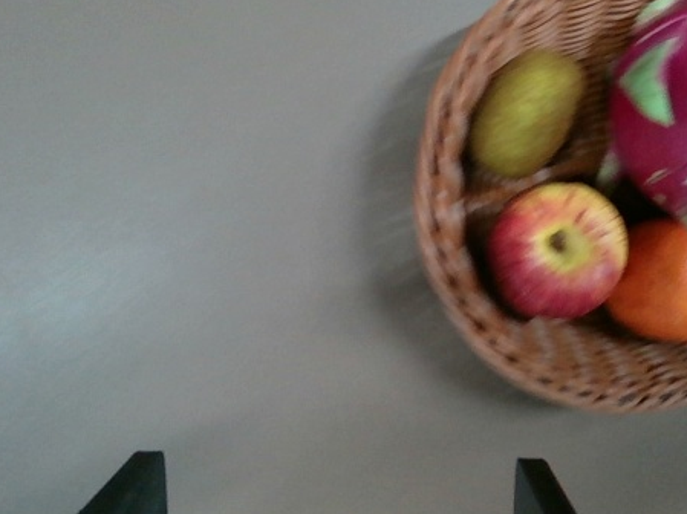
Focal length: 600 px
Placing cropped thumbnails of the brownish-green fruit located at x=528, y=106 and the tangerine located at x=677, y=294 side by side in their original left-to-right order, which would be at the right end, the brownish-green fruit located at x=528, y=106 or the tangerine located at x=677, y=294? the tangerine
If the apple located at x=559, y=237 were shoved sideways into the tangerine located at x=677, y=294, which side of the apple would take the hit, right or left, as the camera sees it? right
